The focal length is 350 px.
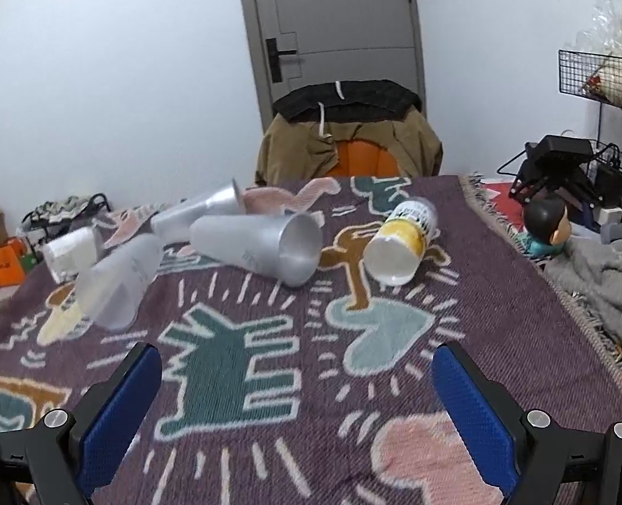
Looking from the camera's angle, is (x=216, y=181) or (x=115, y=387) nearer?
(x=115, y=387)

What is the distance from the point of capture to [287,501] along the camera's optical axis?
7.72 inches

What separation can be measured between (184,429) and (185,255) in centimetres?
30.9

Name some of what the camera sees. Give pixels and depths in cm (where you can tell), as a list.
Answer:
- yellow-and-white cup (403, 242): 36.0 cm
- grey cloth (612, 289)
- frosted cup (259, 247): 39.1 cm

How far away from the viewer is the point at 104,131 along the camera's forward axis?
164.9 cm

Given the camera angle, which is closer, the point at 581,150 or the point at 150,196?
the point at 581,150

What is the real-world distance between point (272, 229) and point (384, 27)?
1.64 metres

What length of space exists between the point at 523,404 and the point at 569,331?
10.2cm

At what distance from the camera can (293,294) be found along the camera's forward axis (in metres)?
0.40

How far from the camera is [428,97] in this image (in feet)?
5.39

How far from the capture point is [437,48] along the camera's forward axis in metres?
1.37

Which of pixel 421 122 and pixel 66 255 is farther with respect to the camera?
pixel 421 122

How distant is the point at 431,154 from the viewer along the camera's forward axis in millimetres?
1022

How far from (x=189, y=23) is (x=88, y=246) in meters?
1.50

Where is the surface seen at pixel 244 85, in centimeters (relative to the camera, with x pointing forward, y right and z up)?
(161.4, -33.5, 85.7)

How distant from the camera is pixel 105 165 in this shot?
1.75m

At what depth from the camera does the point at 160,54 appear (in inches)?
58.29

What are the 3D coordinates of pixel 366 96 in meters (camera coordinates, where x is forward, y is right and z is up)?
(1.052, 0.187, 0.510)
